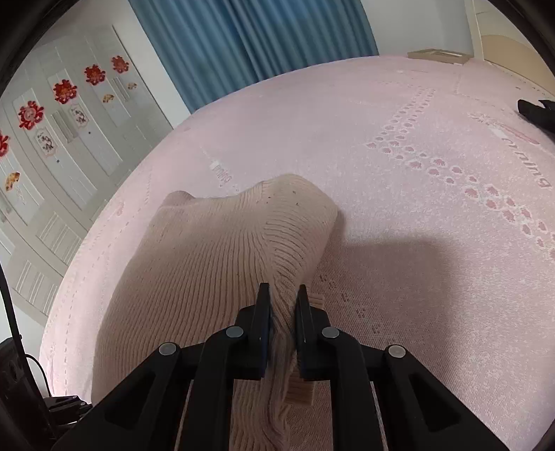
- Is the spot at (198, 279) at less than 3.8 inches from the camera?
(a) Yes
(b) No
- (b)
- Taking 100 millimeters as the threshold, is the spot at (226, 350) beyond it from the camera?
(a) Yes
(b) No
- (b)
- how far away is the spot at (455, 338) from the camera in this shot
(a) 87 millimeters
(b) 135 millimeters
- (a)
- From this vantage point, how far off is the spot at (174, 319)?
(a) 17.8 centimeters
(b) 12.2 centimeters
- (b)
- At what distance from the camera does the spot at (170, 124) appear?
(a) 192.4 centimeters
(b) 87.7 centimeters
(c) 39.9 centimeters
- (a)
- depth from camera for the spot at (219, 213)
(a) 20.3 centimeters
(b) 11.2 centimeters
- (a)
